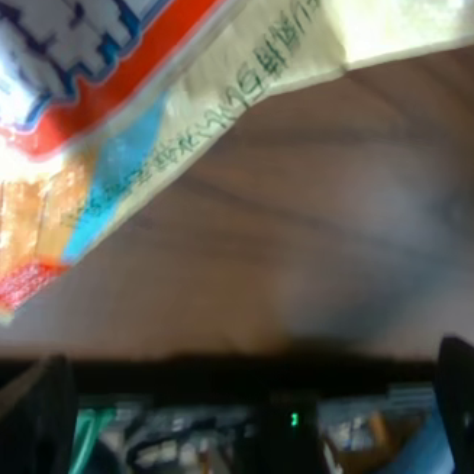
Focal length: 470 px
Relative to where the hand is now, is the snack packet at pixel (16, 83) left or right? Tell me briefly.
Left, I think.

Operator here: in the gripper camera, should I jog up or down to aim at the snack packet at pixel (16, 83)? Tell me briefly.
Up, in the camera frame.

